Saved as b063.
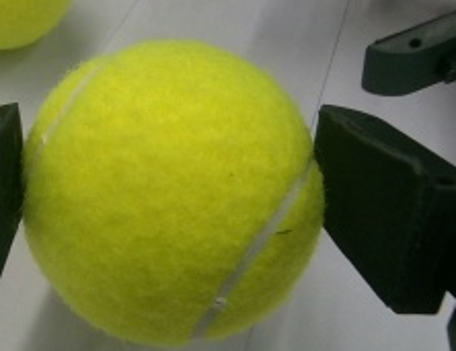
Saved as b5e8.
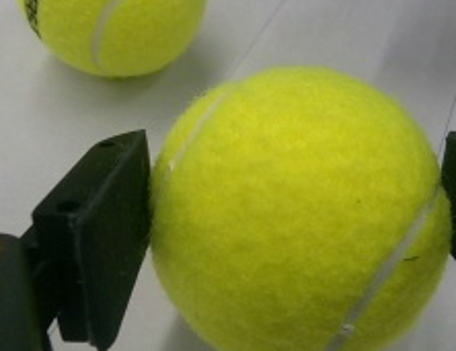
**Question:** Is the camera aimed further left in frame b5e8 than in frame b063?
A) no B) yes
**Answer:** B) yes

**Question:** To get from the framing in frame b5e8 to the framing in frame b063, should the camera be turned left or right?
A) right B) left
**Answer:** A) right

